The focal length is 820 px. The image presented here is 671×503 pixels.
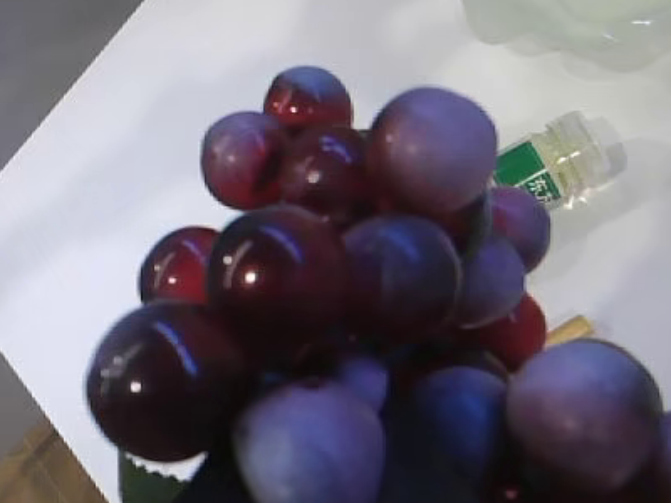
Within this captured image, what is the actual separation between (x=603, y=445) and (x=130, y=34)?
0.774 metres

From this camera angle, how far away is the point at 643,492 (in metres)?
0.103

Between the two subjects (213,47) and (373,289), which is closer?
(373,289)

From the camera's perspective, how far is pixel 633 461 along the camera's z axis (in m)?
0.099

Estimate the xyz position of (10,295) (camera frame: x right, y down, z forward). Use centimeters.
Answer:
(-28.1, 3.8, 71.1)

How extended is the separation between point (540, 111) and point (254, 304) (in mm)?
468

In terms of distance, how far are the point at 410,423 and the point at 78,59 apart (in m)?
1.269

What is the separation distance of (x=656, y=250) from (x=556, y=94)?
13.1 centimetres

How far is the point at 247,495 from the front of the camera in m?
0.087

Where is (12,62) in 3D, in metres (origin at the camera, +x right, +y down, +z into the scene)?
(-0.475, -0.278, 1.204)

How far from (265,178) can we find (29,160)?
0.718 meters

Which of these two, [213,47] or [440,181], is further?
[213,47]

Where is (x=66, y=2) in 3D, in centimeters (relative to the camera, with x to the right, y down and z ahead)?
(-39.5, -36.5, 119.8)

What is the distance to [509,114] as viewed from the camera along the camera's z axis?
0.541 m

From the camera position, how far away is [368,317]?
10.6cm

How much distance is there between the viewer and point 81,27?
123.5 cm

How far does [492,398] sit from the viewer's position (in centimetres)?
10.8

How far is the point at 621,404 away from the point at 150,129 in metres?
0.660

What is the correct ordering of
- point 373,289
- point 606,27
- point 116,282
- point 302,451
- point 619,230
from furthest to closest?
point 116,282
point 606,27
point 619,230
point 373,289
point 302,451

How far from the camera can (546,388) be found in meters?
0.102

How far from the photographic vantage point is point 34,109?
127.1 cm

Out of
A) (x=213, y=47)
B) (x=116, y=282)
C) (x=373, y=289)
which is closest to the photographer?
(x=373, y=289)

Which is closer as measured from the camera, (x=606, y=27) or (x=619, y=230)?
(x=619, y=230)
